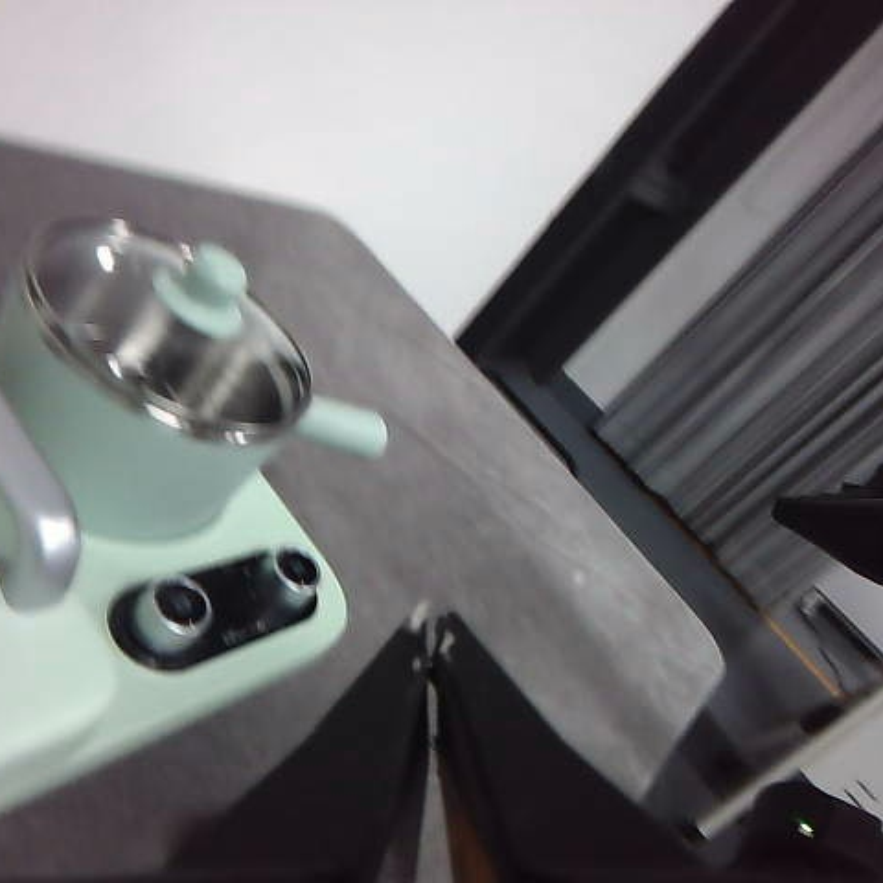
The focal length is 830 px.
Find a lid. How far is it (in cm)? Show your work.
Position in the image: (157, 317)
Edges: (27, 252), (308, 393)
Size in pixels = √((308 − 27)² + (393 − 252)²) = 314 px
Real size ≈ 15.5 cm
Distance from the camera = focal length × real size ÷ size in pixels = 830 × 15.5 ÷ 314 = 41.0 cm
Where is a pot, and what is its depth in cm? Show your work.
Position in the image: (153, 385)
Edges: (80, 220), (240, 486)
Size in pixels = √((240 − 80)² + (486 − 220)²) = 310 px
Real size ≈ 16.0 cm
Distance from the camera = focal length × real size ÷ size in pixels = 830 × 16.0 ÷ 310 = 42.8 cm
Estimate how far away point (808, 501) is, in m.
0.43
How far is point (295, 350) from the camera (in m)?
0.49
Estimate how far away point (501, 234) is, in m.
1.52
